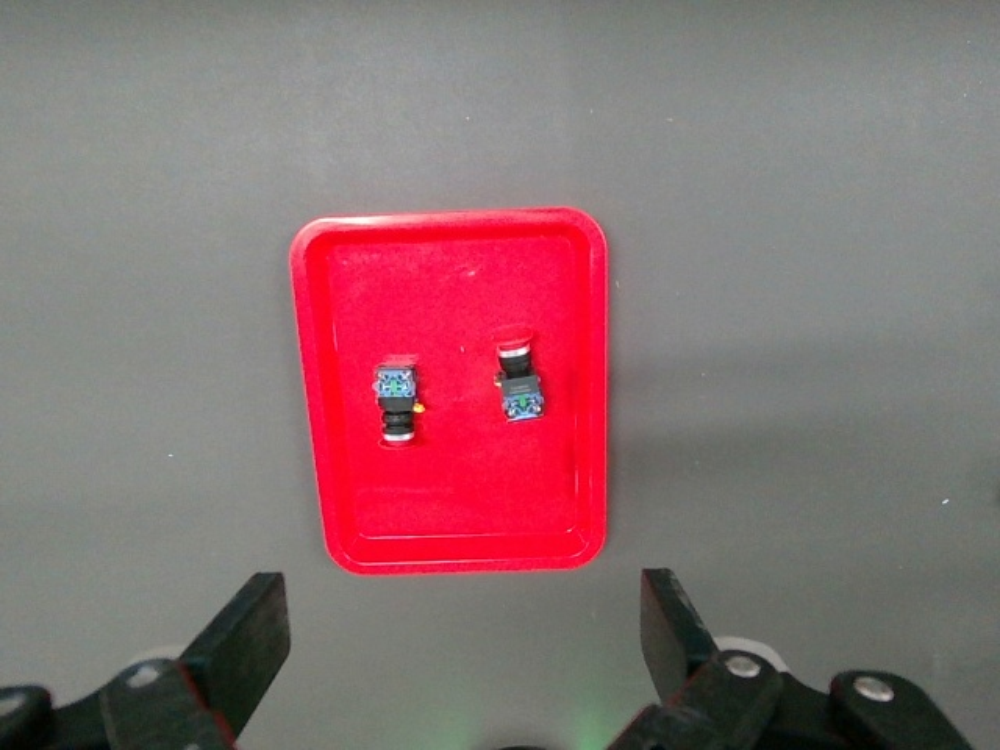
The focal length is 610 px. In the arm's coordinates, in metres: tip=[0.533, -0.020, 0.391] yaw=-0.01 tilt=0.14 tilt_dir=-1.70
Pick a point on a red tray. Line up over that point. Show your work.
Red tray: at (488, 491)
Where the gripper would land: (499, 358)
Error right in the picture: about -0.015 m
Error up in the picture: about -0.136 m
Picture right, in the arm's axes = (cos(yaw), sin(yaw)) = (cos(-0.01), sin(-0.01)) = (1.000, -0.010)
Picture up, in the arm's axes = (-sin(yaw), cos(yaw)) = (0.010, 1.000)
Move = error right * picture right + error up * picture up = -0.015 * (1.000, -0.010) + (-0.136) * (0.010, 1.000) = (-0.016, -0.136) m
New position = tip + move = (0.533, -0.020) + (-0.016, -0.136) = (0.517, -0.156) m
Length of the move = sqrt((-0.016)^2 + (-0.136)^2) = 0.137 m
Already lined up (within 0.02 m)? 0.137 >= 0.02, so no
